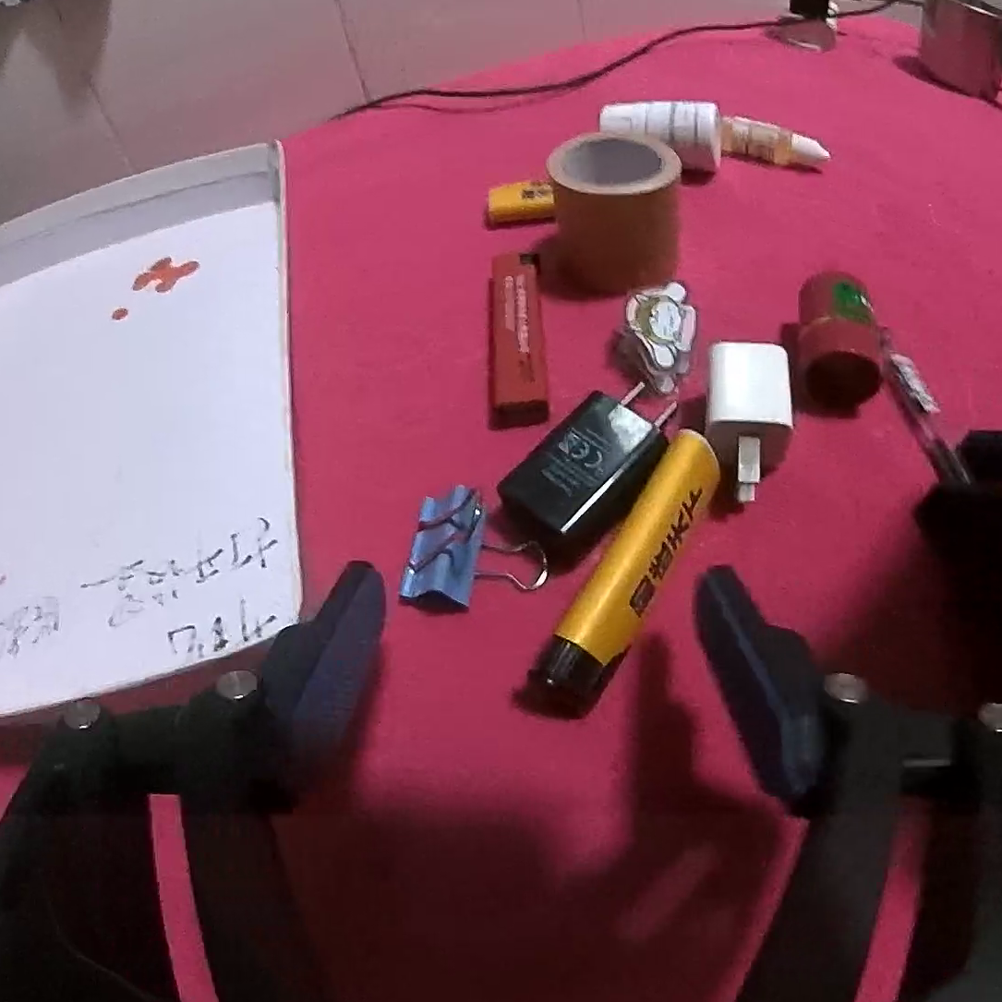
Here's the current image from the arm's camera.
Question: In a mirror-image copy of the picture, is the yellow tube farther right than the blue binder clip? Format: JSON
Answer: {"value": "no"}

Question: Tap the brown tape roll on its side farthest from the small dropper bottle @ (775, 142). Does it scoot left or right as the camera sees it? Format: JSON
Answer: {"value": "right"}

Question: With a barrier placed midway between the red canister and the brown tape roll, which side of it in the image, left or right, would the arm reach to grab the red canister? Format: JSON
Answer: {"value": "right"}

Question: If a wiper moved rightward across the whole photo, which would it pass later, the black charger @ (584, 469) or the red canister? Format: JSON
Answer: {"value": "the red canister"}

Question: Which direction, left or right, must x grow across the image so that the blue binder clip gets a smaller x than the small dropper bottle @ (775, 142)? Format: JSON
Answer: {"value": "right"}

Question: Is the white tray @ (83, 432) closer to the image's left edge than to its right edge? Format: JSON
Answer: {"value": "yes"}

